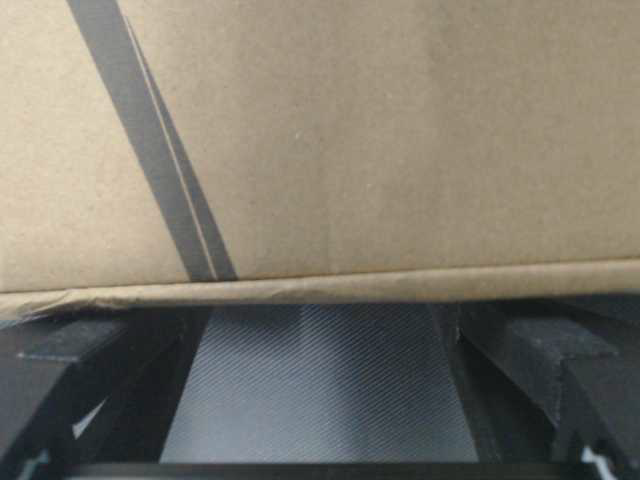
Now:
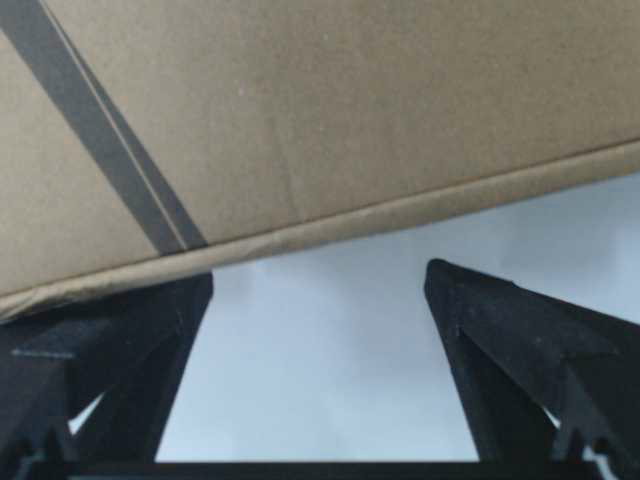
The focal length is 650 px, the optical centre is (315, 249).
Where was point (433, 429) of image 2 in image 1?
out of view
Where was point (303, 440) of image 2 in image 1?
out of view
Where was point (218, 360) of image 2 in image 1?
out of view
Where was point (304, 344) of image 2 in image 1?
out of view
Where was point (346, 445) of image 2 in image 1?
out of view
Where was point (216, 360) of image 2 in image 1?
out of view
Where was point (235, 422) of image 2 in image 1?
out of view
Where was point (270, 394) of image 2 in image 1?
out of view
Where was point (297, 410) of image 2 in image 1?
out of view
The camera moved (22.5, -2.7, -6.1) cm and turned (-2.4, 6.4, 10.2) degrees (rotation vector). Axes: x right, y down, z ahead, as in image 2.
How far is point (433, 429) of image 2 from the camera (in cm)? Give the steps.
Same point in image 1: out of view, so can't triangulate
Depth ≈ 26.6 cm
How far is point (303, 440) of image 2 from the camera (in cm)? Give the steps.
Same point in image 1: out of view, so can't triangulate
Depth ≈ 26.4 cm
